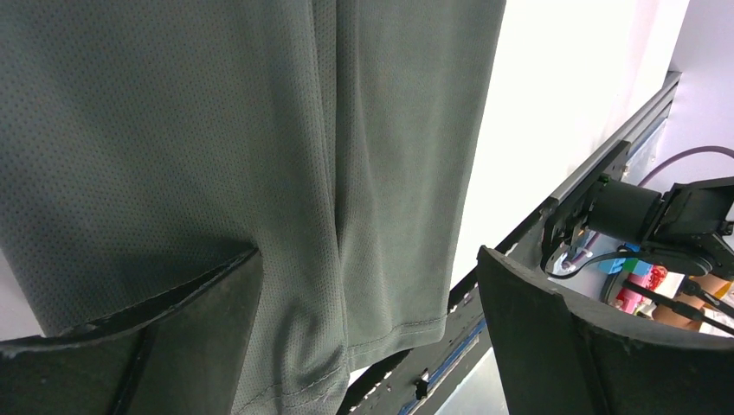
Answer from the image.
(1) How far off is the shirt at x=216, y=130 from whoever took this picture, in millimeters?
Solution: 118
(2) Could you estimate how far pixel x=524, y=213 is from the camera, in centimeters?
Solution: 33.0
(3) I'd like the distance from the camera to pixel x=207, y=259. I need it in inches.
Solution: 5.2
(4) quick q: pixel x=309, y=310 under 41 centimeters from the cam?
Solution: Yes.
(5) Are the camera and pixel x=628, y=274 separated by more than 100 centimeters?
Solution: No.
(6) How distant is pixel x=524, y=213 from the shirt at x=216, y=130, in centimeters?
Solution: 28.1
